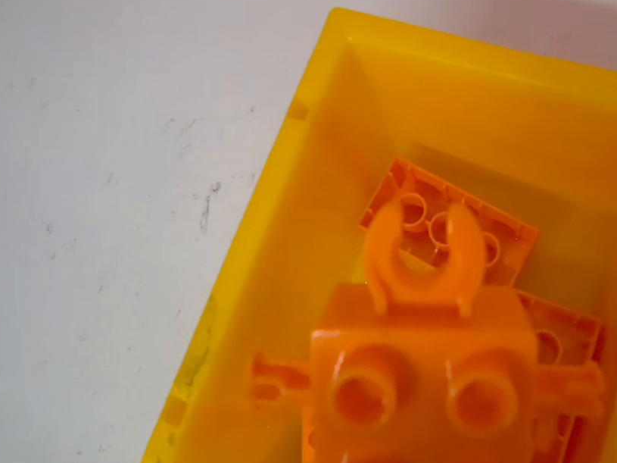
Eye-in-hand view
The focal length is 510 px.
Pixel column 613, row 29 is more remote from the camera than the yellow bin at pixel column 505, row 85 by 68 mm.
Comparing how far pixel column 492, row 170 and pixel column 191, row 37 are from the camera, the nearer is pixel column 492, row 170.
Comparing pixel column 76, row 352 and pixel column 590, row 229, the smaller distance from the camera belongs to pixel column 590, row 229.
Going straight from the yellow bin at pixel column 505, row 85 to pixel column 590, row 229 covers 76 mm.
The distance separating pixel column 76, row 352 and pixel column 613, row 29 is roughly 285 mm.
Seen from the camera, pixel column 306, row 82 lies at a depth of 171 mm.
Measured point to point, pixel column 492, row 170 and pixel column 191, row 37 are 183 mm apart.
